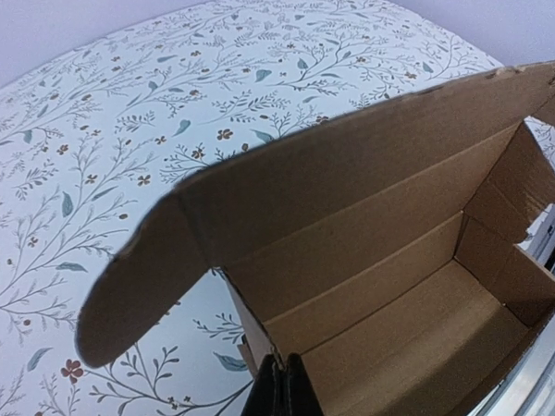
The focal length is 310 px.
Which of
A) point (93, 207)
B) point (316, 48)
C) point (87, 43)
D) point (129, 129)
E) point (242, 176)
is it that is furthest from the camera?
point (87, 43)

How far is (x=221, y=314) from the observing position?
0.209 metres

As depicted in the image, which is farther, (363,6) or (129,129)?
(363,6)

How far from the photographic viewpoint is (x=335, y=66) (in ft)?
1.300

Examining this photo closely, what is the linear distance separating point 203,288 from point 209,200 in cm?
17.1

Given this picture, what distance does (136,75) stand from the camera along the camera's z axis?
392 mm

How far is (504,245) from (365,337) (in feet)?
0.376

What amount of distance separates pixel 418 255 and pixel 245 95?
0.864ft

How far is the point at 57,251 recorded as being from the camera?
0.233 meters

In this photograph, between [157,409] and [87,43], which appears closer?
[157,409]

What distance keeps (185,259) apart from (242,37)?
471 millimetres

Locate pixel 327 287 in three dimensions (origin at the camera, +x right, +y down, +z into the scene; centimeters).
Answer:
(2.6, 4.1, 15.7)

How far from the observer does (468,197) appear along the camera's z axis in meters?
0.177

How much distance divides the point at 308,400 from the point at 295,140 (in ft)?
0.193

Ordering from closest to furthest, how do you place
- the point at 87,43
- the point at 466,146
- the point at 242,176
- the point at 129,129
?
the point at 242,176 → the point at 466,146 → the point at 129,129 → the point at 87,43

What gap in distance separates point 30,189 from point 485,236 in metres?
0.428

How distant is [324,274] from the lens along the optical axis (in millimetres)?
140

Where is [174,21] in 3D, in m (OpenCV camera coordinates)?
(-0.198, -0.355, 0.508)

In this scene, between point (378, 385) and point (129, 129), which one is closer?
point (378, 385)

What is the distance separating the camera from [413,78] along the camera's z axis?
1.277 ft

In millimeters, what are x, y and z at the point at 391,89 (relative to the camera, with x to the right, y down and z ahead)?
(147, -153, 369)

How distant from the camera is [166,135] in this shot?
1.029 feet

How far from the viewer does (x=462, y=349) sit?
0.177 m
